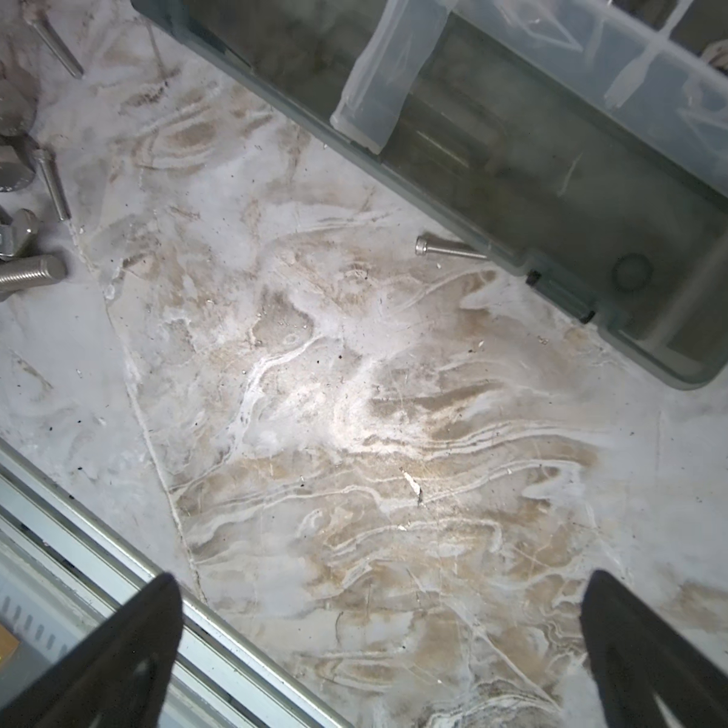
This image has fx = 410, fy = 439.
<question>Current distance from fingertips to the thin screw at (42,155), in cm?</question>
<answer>27.9 centimetres</answer>
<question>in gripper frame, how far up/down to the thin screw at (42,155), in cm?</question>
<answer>up: 8.1 centimetres</answer>
